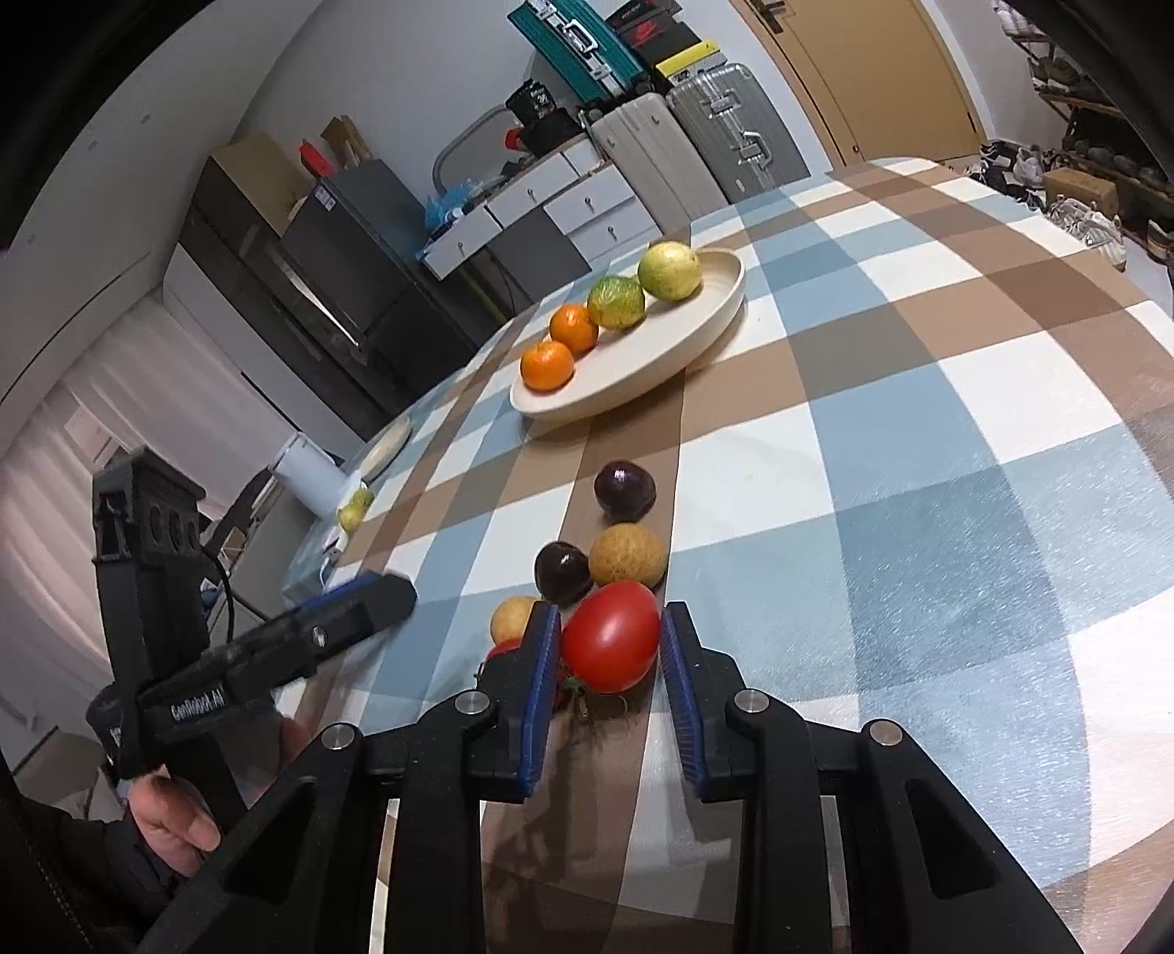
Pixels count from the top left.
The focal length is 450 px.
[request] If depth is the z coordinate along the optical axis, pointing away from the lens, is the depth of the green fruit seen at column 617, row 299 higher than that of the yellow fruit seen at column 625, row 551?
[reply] Yes.
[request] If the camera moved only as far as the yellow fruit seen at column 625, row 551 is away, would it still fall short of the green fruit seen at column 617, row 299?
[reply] Yes.
